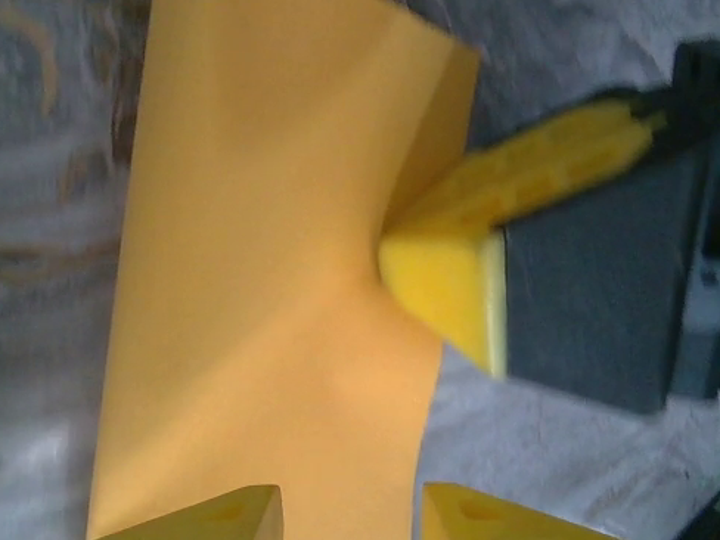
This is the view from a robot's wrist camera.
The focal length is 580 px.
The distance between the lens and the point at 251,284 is 121 mm.
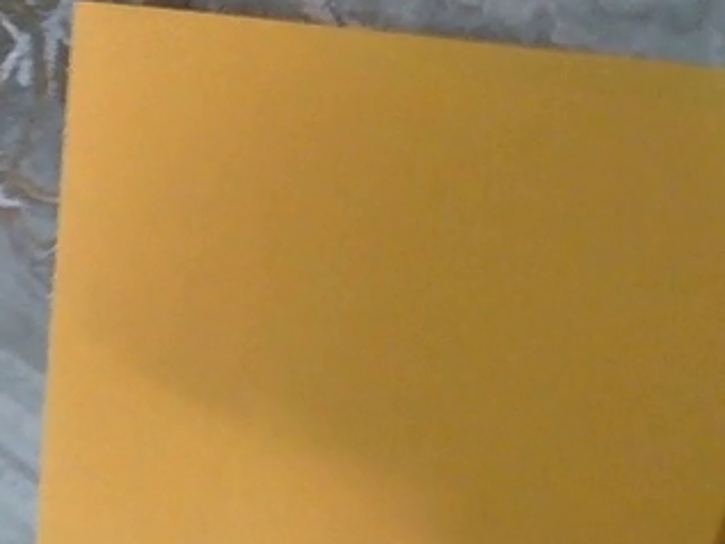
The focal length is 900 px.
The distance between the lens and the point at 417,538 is 112 mm.
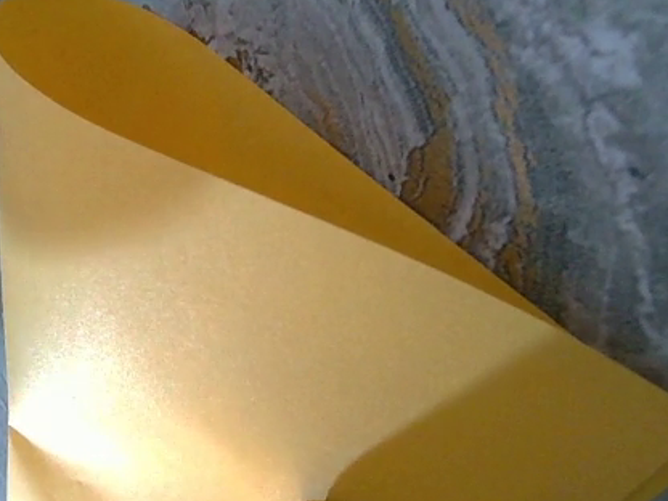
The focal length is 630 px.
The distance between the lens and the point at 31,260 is 108 mm.
